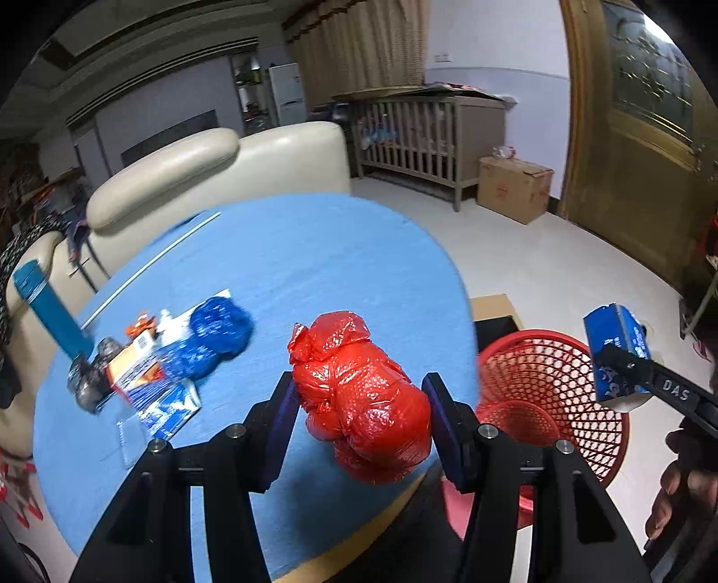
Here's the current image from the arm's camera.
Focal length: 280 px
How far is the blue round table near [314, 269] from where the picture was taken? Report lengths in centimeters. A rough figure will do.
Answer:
39 centimetres.
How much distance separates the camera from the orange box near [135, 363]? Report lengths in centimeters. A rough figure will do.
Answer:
24 centimetres.
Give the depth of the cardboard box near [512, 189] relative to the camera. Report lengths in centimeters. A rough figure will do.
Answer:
153 centimetres.
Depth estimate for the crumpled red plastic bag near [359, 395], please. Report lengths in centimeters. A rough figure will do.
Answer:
9 centimetres.
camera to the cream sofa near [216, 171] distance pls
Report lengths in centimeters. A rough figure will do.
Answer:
65 centimetres.
